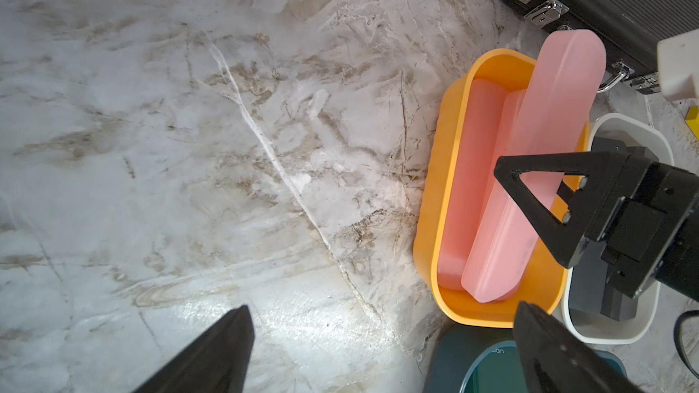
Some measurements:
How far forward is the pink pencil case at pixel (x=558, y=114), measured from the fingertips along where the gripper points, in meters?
0.134 meters in the pointing direction.
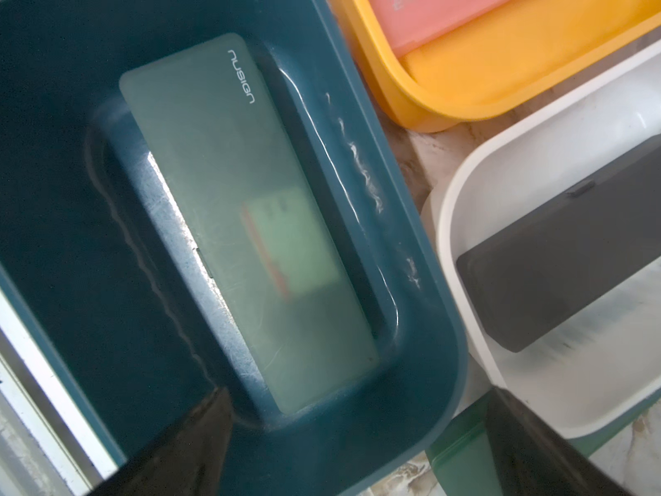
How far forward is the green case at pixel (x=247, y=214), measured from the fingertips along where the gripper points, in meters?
0.085 meters in the pointing direction.
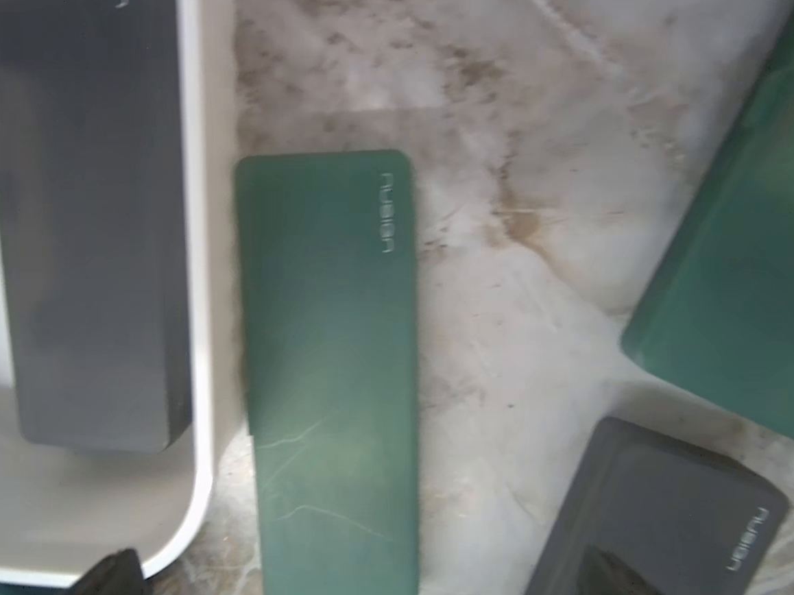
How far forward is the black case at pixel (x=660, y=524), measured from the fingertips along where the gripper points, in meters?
0.069 meters in the pointing direction.
